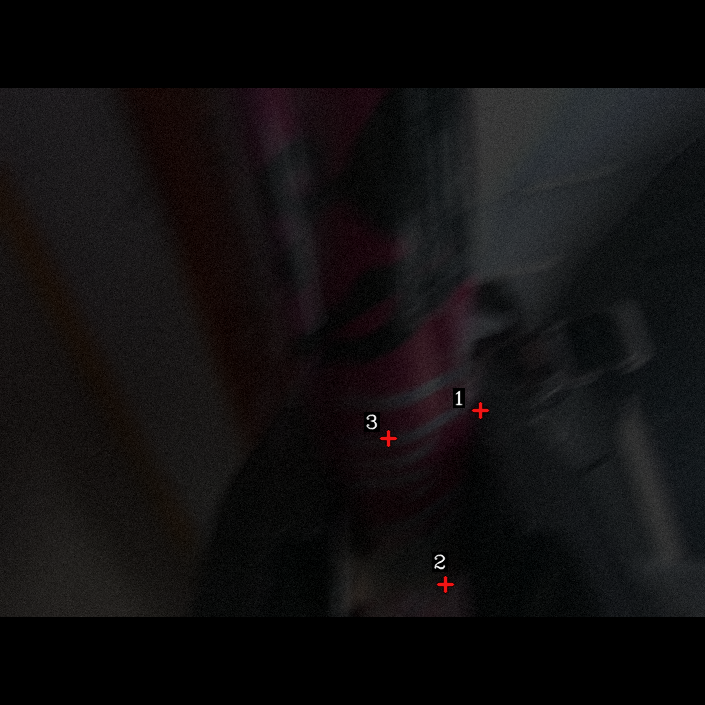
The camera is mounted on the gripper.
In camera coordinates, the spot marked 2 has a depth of 7.3 cm.
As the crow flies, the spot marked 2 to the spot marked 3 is 2.9 cm.
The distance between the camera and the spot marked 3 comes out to 6.1 cm.
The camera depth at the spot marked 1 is 7.2 cm.
